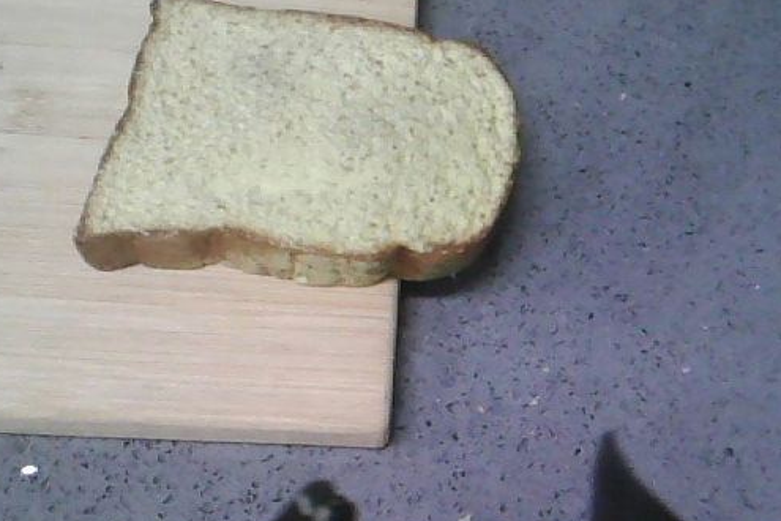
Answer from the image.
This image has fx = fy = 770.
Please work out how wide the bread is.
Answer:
approx. 5.5 in
